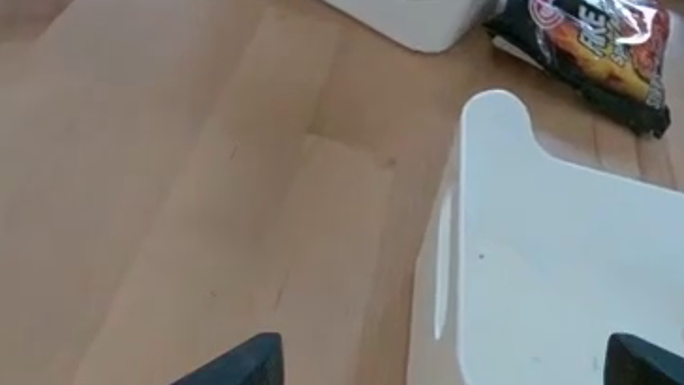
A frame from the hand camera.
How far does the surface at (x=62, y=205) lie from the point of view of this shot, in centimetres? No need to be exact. about 25 centimetres
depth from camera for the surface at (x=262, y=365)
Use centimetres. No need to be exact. about 9 centimetres
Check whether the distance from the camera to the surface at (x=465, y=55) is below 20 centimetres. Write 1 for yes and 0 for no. 0
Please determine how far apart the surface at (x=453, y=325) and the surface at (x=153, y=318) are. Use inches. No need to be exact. about 5 inches
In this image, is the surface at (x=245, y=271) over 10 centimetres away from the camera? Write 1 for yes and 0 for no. 1
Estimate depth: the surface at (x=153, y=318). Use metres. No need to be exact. about 0.23 metres
